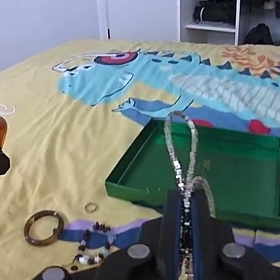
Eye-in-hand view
[request] Does the camera see the bed at 32,144 at a greater distance than the point at 98,177? (yes/no)
[reply] Yes.
[request] quick check: the point at 135,111 or the green tray at 234,180 closer to cam?
[reply] The green tray at 234,180.
[request] Let me know the depth of the point at 177,46.
[reply] Around 123.6 centimeters.
[request] Tell me: the point at 224,27 or the point at 27,78, which is nearer the camera?
[reply] The point at 27,78.
[request] the depth at the point at 234,90?
[reply] Around 76.8 centimeters.
[request] 50 centimeters — is the point at 155,134 closer than that to the camera? (yes/no)
[reply] No.
